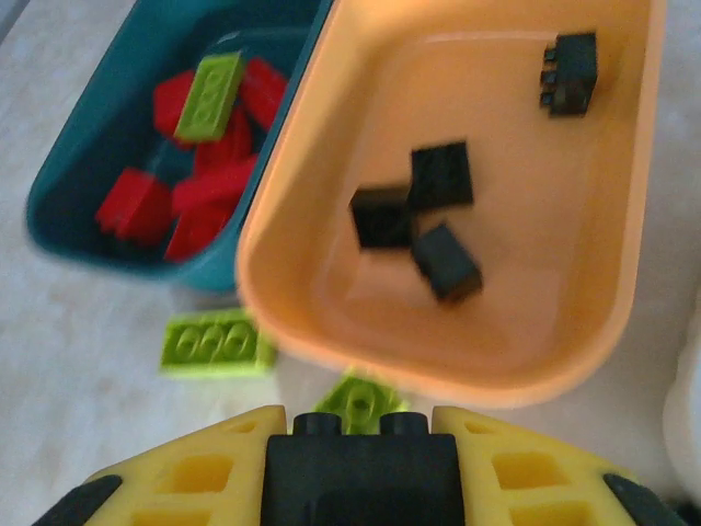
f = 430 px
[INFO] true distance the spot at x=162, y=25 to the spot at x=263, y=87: 105 millimeters
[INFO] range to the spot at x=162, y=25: 326 millimeters
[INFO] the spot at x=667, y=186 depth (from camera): 218 millimeters
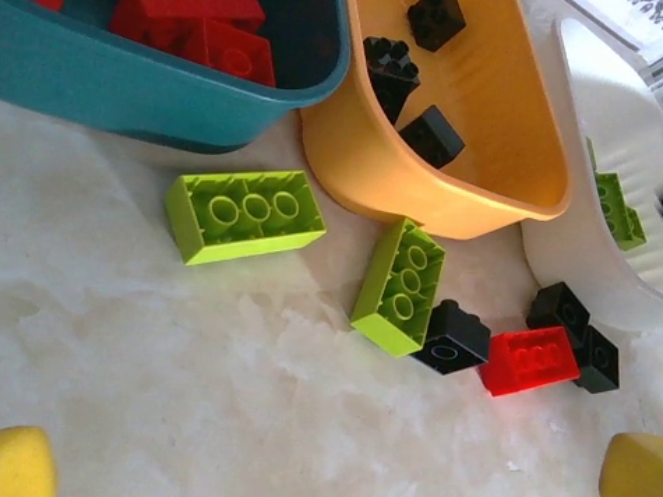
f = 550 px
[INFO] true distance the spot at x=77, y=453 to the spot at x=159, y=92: 125 millimeters
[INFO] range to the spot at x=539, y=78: 352 millimeters
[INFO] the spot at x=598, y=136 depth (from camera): 521 millimeters
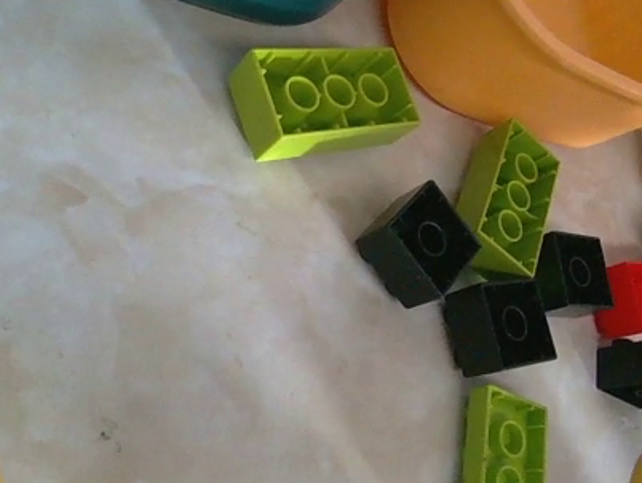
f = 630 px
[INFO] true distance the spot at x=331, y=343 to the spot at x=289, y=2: 116 millimeters
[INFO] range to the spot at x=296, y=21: 231 millimeters
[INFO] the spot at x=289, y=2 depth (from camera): 215 millimeters
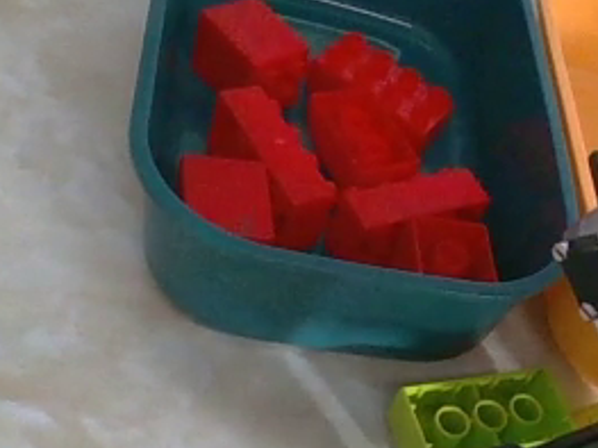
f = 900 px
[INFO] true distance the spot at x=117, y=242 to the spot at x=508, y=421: 164 millimeters
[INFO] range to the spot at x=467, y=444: 313 millimeters
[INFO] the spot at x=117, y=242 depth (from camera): 358 millimeters
